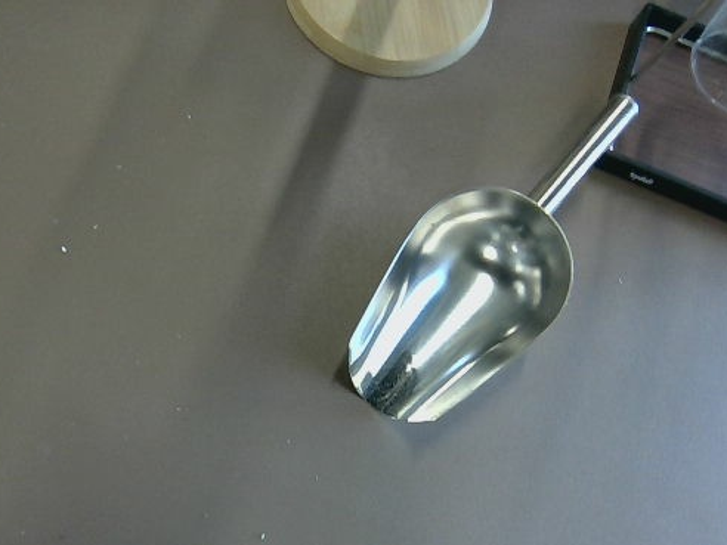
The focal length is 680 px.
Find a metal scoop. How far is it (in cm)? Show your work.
Location: (478, 279)
Edges: (447, 198), (559, 309)
Span in the image = √((559 − 447)² + (309 − 198)²) = 158 px
Real span ≈ 9.2 cm
Depth = focal length × real span / span in the image = 680 × 9.2 / 158 = 39.6 cm
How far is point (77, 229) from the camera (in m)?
0.419
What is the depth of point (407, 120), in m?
0.465
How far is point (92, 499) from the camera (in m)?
0.381
